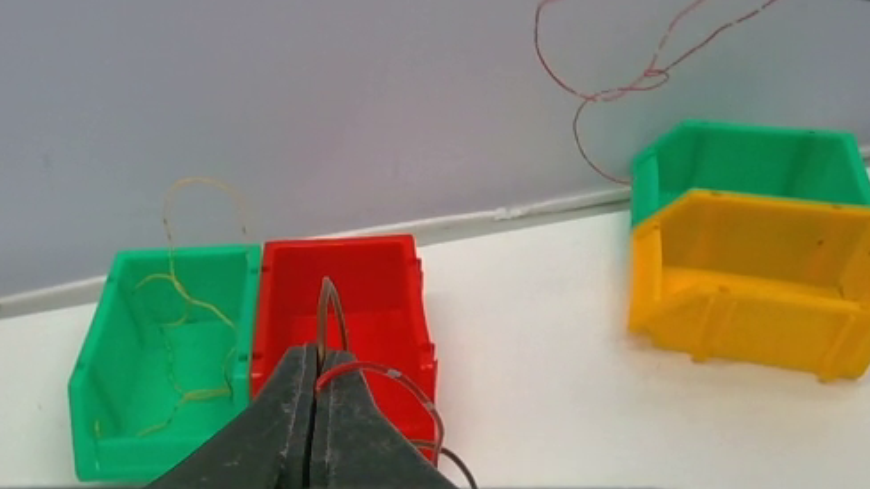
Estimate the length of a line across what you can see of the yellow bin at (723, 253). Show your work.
Physical size ~ 13.3 cm
Opposite edges: (763, 364), (782, 199)
Size in the image = sqrt((782 - 763)**2 + (364 - 199)**2) = 166 px
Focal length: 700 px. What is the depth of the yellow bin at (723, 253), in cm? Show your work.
Depth = focal length * physical size / size in the image = 700 * 13.3 / 166 = 56.1 cm
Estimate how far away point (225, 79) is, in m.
0.57
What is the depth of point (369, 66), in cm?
58.9
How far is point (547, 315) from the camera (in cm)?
58.7
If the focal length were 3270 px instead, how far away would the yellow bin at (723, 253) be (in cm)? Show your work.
Depth = focal length * physical size / size in the image = 3270 * 13.3 / 166 = 262.0 cm
